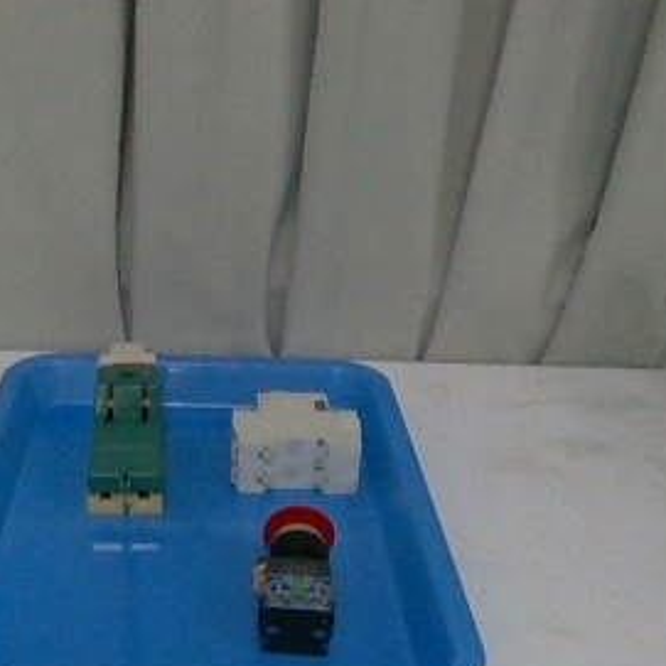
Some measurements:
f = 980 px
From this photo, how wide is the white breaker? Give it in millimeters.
Roughly 76 millimetres.

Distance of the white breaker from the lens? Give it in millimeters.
Roughly 582 millimetres.

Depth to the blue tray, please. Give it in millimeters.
Roughly 511 millimetres.

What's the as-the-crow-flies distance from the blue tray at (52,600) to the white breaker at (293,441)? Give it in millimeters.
Roughly 172 millimetres.

